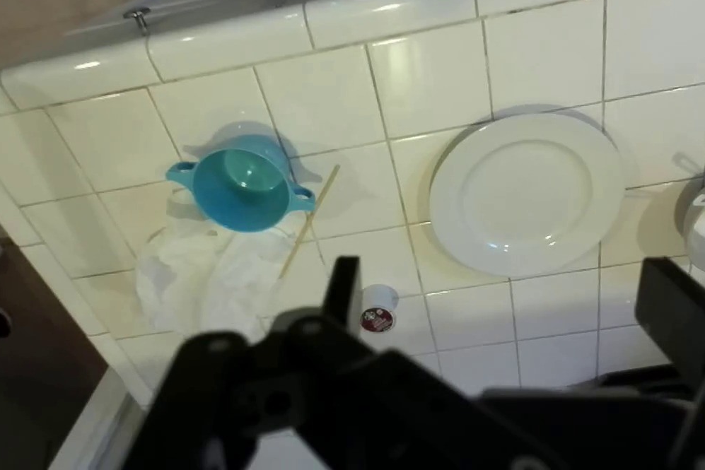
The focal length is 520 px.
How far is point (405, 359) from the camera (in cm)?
9.7
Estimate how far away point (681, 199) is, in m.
0.599
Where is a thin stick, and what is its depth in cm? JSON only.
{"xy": [308, 223], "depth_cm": 61.2}
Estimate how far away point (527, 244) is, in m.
0.618
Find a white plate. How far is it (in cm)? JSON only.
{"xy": [528, 194], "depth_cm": 58.1}
